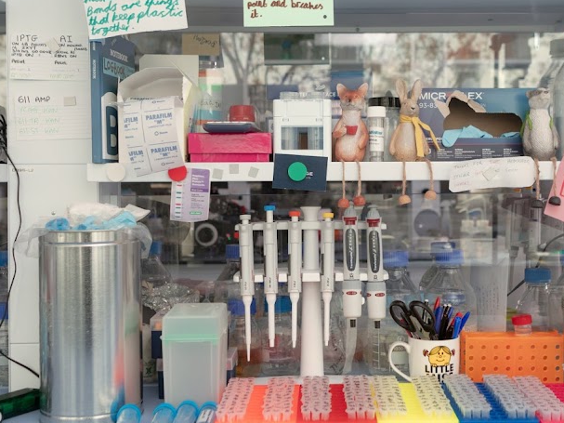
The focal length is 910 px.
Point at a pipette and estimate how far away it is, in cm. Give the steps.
Location: (246, 273)
Endpoints: (244, 214), (248, 359)
Size in the image = √((248 - 244)² + (359 - 214)²) = 145 px
Real size ≈ 23.3 cm
Depth = focal length × real size / size in the image = 910 × 23.3 / 145 = 146.2 cm
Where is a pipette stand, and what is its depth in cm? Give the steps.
Location: (308, 275)
Endpoints: (293, 212), (324, 373)
Size in the image = √((324 - 293)² + (373 - 212)²) = 164 px
Real size ≈ 27.1 cm
Depth = focal length × real size / size in the image = 910 × 27.1 / 164 = 150.4 cm
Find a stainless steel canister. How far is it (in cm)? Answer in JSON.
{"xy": [89, 328], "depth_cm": 135.7}
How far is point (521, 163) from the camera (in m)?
1.483
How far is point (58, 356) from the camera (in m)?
1.360
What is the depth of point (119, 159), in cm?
146.9
